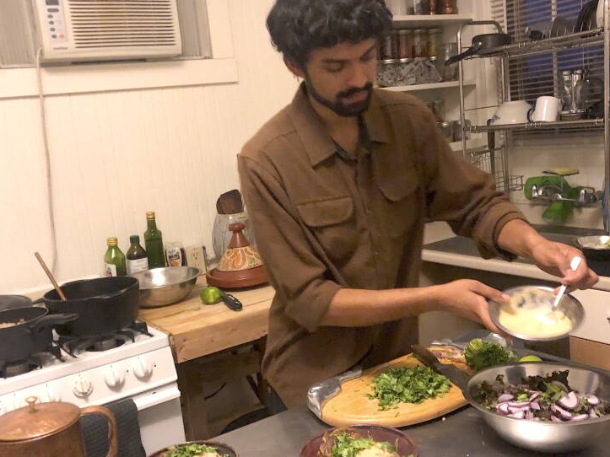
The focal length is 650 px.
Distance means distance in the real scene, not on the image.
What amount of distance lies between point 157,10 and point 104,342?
4.13 ft

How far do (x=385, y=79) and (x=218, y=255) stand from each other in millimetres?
1034

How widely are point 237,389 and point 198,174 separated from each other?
0.93m

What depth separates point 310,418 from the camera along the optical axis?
1156 mm

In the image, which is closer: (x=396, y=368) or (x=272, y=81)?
(x=396, y=368)

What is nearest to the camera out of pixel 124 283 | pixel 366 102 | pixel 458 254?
pixel 366 102

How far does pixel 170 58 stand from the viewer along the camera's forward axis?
98.5 inches

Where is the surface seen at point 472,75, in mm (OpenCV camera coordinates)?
(785, -716, 3067)

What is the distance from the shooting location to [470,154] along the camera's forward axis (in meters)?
2.93

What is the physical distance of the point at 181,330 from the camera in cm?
197

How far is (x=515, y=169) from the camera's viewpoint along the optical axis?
9.87 feet

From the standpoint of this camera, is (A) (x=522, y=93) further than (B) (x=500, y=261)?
Yes

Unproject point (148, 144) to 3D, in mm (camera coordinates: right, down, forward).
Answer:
(-594, -318, 2463)

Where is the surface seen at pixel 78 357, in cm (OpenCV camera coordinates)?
(-64, 36, 182)

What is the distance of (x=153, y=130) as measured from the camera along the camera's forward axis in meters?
2.47

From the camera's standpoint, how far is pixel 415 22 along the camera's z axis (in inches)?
111

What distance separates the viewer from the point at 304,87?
4.43 feet

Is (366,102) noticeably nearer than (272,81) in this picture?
Yes

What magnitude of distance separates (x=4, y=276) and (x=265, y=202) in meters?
1.37

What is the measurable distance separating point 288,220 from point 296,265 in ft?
0.30

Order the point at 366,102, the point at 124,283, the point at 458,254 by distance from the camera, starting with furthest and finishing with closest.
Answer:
the point at 458,254 → the point at 124,283 → the point at 366,102

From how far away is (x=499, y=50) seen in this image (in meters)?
2.54

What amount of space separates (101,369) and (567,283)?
1265mm
